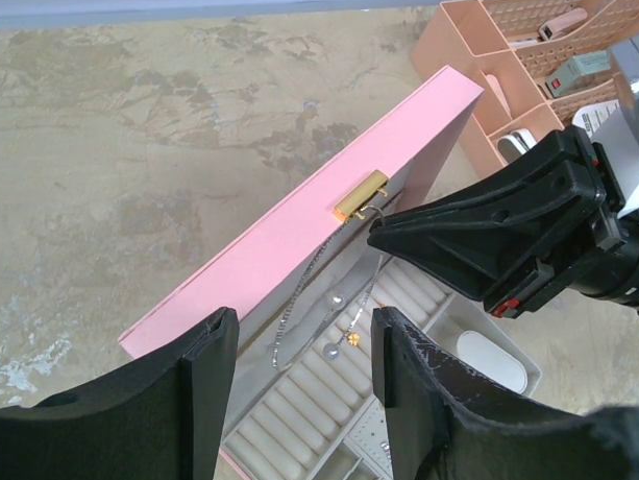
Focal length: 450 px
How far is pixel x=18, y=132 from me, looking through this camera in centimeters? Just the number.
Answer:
43
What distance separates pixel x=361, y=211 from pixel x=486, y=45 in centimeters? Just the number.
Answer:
46
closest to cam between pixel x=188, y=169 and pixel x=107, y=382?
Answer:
pixel x=107, y=382
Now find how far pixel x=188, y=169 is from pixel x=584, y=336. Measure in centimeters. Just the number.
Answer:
48
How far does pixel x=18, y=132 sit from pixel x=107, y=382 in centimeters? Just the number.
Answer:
44
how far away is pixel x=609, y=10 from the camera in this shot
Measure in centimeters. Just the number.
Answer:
58
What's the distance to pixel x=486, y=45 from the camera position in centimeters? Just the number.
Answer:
55
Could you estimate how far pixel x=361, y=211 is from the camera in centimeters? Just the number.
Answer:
20
